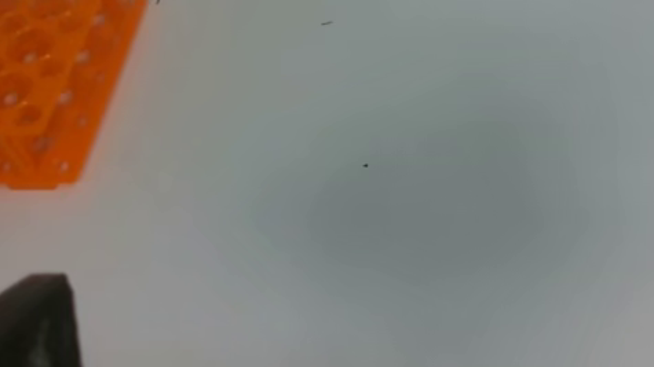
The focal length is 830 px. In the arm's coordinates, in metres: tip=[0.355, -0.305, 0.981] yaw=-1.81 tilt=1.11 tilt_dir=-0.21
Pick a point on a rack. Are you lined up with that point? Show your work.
Rack: pixel (11, 80)
Going straight down, the gripper lands: below the picture
Error right in the picture ~ -0.219 m
Error up in the picture ~ 0.273 m
Picture right, in the arm's axes = (cos(yaw), sin(yaw)) = (cos(-1.81), sin(-1.81)) = (-0.237, -0.972)
Picture up, in the arm's axes = (-sin(yaw), cos(yaw)) = (0.972, -0.237)
Move = error right * picture right + error up * picture up = -0.219 * (-0.237, -0.972) + 0.273 * (0.972, -0.237) = (0.317, 0.148) m
Goal = tip + move = (0.355, -0.305) + (0.317, 0.148) = (0.672, -0.157) m
Distance to move = sqrt(0.317**2 + 0.148**2) = 0.350 m
Lined up (within 0.02 m)? 0.350 >= 0.02, so no
